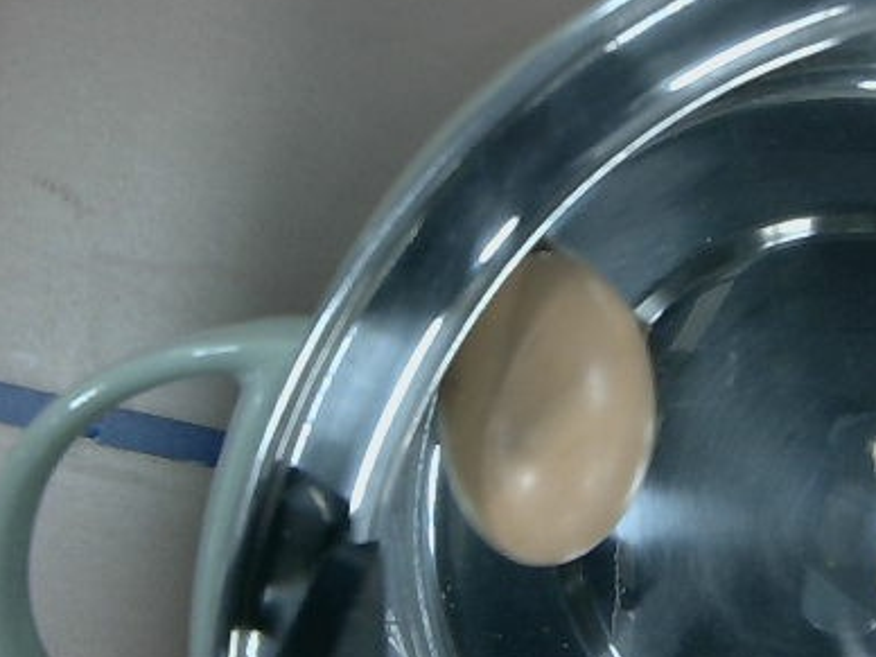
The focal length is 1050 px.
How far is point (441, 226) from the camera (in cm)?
14.0
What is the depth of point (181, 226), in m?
0.26
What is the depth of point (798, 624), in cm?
23.9
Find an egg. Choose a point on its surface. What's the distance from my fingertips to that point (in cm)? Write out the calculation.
Where the fingertips would meet: pixel (658, 580), depth ~ 16.0 cm
Egg: pixel (549, 387), depth ~ 19.7 cm
Forward = object depth - fingertip depth = 19.7 - 16.0 = 3.7 cm
Right of the fingertips ~ -1.8 cm
Down from the fingertips ~ -2.3 cm
Total distance = sqrt(forward**2 + right**2 + down**2) = sqrt(3.7**2 + (-1.8)**2 + (-2.3)**2) = 4.7 cm
